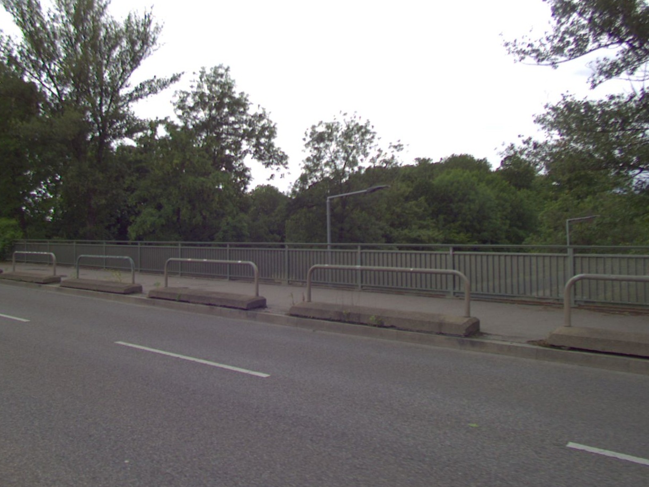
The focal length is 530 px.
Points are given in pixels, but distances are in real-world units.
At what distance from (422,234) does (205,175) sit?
92.4 feet

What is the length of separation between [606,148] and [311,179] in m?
24.8

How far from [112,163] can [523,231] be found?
59004mm

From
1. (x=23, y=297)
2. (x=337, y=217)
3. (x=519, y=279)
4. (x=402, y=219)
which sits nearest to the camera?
(x=519, y=279)

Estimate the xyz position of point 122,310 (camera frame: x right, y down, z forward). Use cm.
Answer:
(-474, 154, 1198)

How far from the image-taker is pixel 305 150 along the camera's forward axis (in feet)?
131

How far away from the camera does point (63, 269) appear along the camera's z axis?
77.4ft

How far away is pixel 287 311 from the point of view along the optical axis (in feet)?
35.8

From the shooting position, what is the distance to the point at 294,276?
51.4 feet

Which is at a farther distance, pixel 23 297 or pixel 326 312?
pixel 23 297

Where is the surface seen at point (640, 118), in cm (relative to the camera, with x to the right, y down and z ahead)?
(678, -265, 1232)

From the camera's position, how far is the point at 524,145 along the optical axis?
1678 cm

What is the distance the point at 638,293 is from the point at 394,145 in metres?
30.2

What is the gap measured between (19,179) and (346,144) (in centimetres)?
2219

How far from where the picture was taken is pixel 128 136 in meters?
30.8

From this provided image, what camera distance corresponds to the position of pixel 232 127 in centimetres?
3476

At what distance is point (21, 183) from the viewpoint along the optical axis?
29.7 meters

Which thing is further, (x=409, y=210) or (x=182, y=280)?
(x=409, y=210)

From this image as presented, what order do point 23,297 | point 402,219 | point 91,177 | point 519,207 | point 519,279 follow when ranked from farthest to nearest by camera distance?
point 519,207
point 402,219
point 91,177
point 23,297
point 519,279

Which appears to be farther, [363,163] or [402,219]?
[402,219]

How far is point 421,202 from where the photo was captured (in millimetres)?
60673

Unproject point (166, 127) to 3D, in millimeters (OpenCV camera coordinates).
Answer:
(-9113, -6485, 29400)

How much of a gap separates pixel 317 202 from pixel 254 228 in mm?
5838
